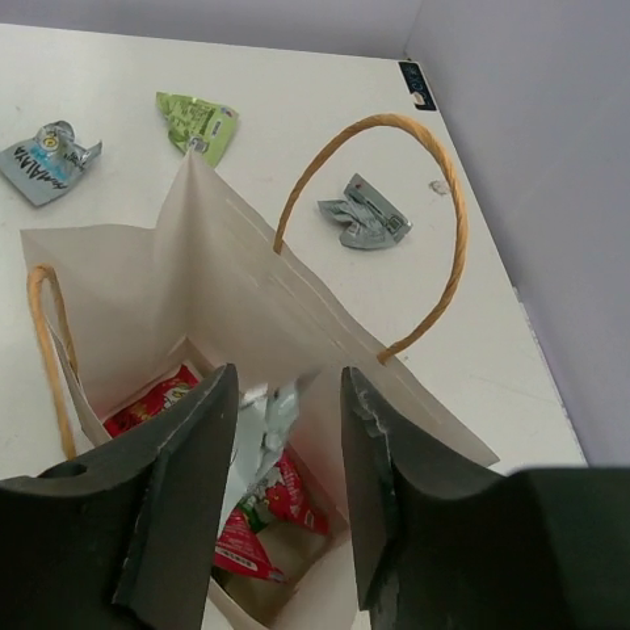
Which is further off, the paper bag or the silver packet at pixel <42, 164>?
silver packet
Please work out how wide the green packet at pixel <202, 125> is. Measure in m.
0.095
